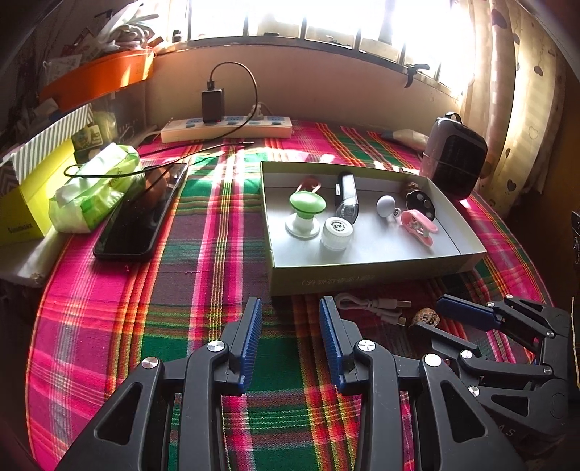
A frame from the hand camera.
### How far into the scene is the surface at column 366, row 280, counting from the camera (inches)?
The camera is 6.5 inches from the surface at column 366, row 280.

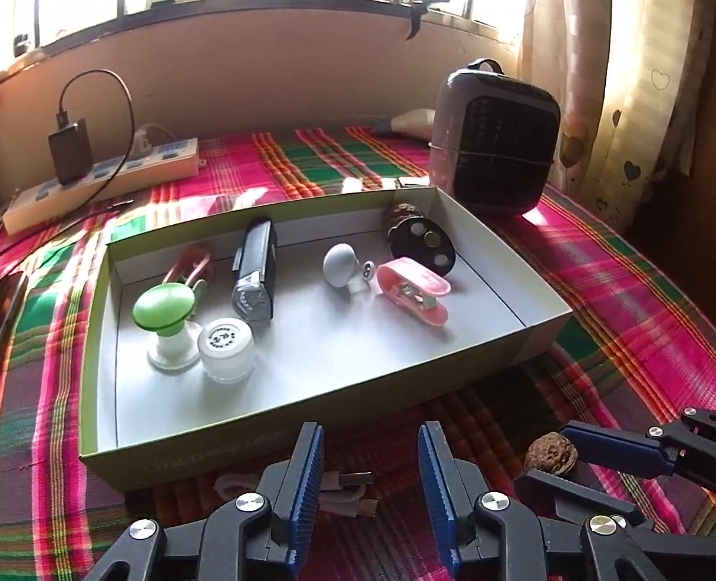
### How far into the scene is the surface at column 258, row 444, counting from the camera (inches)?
The camera is 5.1 inches from the surface at column 258, row 444.

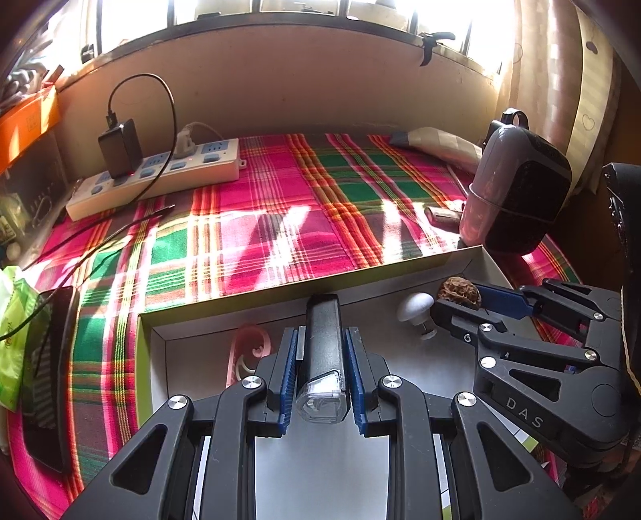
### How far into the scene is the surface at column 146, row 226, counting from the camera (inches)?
The camera is 7.9 inches from the surface at column 146, row 226.

